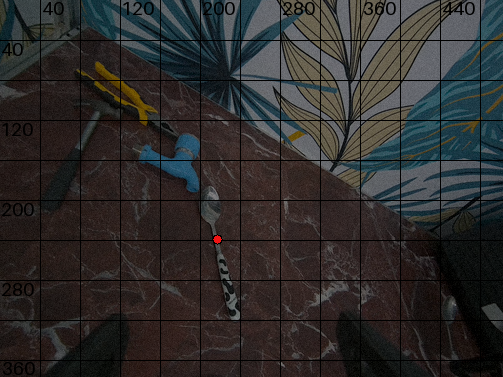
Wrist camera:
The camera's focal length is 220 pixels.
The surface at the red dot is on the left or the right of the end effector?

left

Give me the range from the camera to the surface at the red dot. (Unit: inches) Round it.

13 inches

